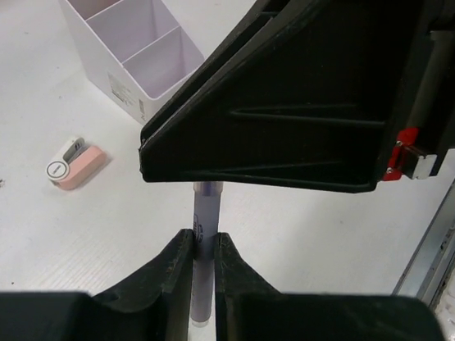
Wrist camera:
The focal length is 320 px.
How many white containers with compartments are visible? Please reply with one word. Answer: One
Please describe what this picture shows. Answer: A black gripper is positioned over a white surface with a slender, pale, pen-like object upright between its fingers, while a white compartmented container and a small pink and white item lie nearby.
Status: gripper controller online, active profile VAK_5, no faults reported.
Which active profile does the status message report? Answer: Profile VAK_5
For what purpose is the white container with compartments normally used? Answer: It is normally used to store and organise small items.
For my lab report, what is the width of the pink block at <79, 166>? [m] Answer: 0.044 metres
